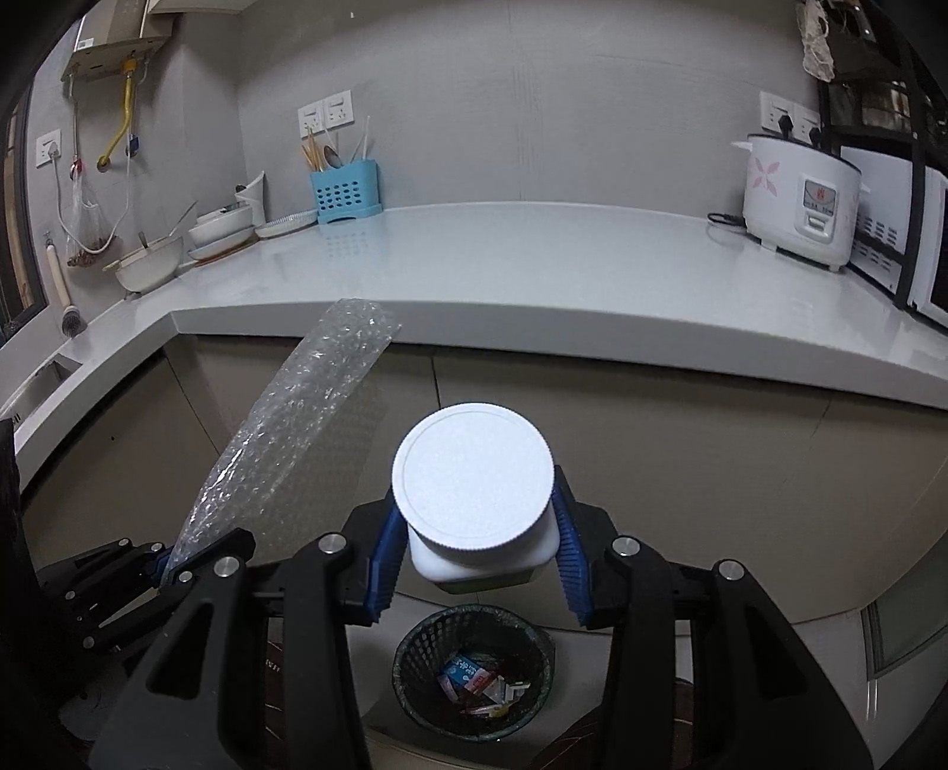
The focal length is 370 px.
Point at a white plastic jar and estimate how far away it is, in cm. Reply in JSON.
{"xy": [472, 471], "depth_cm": 7.8}
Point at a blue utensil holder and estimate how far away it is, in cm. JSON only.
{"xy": [347, 193], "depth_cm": 68.4}
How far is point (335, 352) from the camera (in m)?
0.19
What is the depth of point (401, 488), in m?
0.08
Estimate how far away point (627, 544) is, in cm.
7.2
